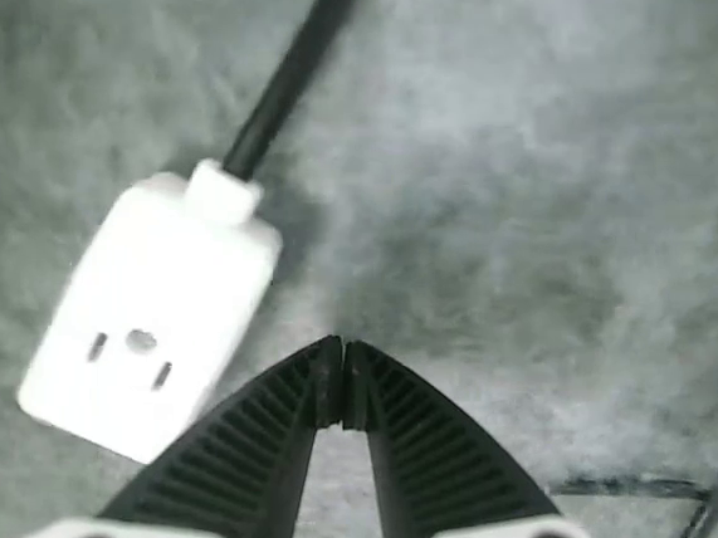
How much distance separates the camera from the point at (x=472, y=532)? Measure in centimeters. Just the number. 7.4
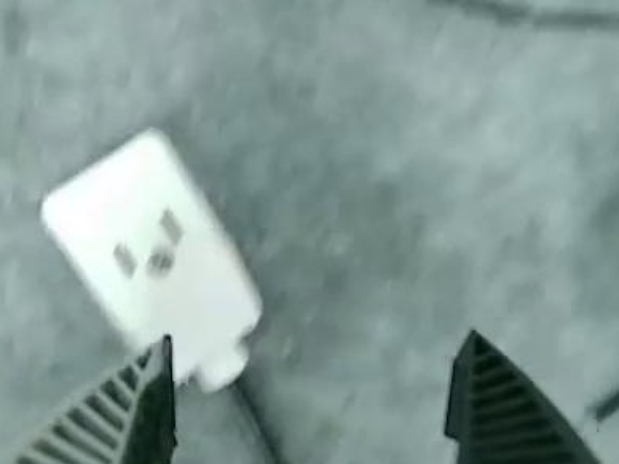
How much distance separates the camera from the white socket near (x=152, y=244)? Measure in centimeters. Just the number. 15.5
